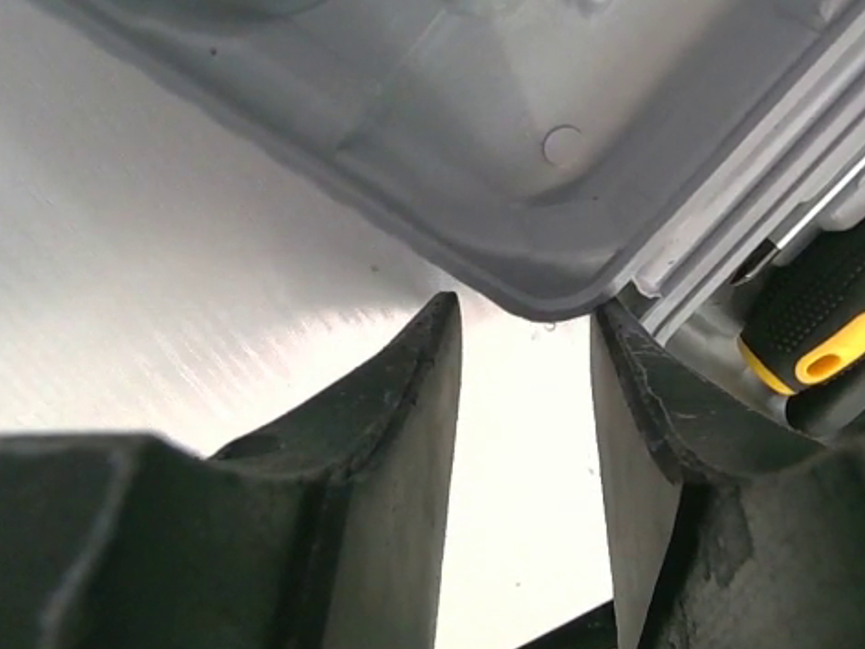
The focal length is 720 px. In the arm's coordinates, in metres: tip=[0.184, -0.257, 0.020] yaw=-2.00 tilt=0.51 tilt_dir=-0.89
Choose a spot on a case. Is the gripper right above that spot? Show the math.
Case: pixel (493, 19)
Spot straight below the gripper: (524, 310)
Error right in the image ≈ -0.004 m
Error up in the image ≈ 0.059 m
Image right, in the arm's axes = (cos(yaw), sin(yaw)) = (cos(-2.00), sin(-2.00)) = (-0.416, -0.909)
Image up, in the arm's axes = (-sin(yaw), cos(yaw)) = (0.909, -0.416)
Move = error right × image right + error up × image up = -0.004 × (-0.416, -0.909) + 0.059 × (0.909, -0.416) = (0.055, -0.021) m
Target = tip + move = (0.184, -0.257) + (0.055, -0.021) = (0.239, -0.278) m
Distance to move = √(0.055² + (-0.021)²) = 0.059 m
Lined up (within 0.02 m)? 0.059 ≥ 0.02, so no
